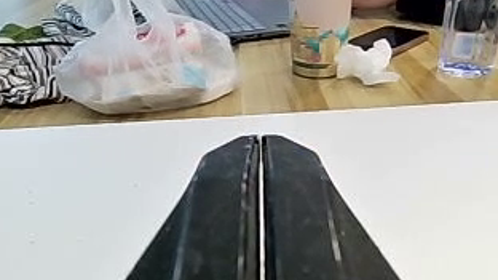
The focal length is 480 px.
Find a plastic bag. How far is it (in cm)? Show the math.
Position in the image: (149, 60)
Endpoints: (84, 19), (225, 93)
Apparent span = √((225 − 84)² + (93 − 19)²) = 159 px
True span ≈ 16.1 cm
Distance = focal length × true span / apparent span = 480 × 16.1 / 159 = 48.6 cm
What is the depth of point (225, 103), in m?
0.520
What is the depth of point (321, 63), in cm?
55.0
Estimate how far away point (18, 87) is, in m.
0.516
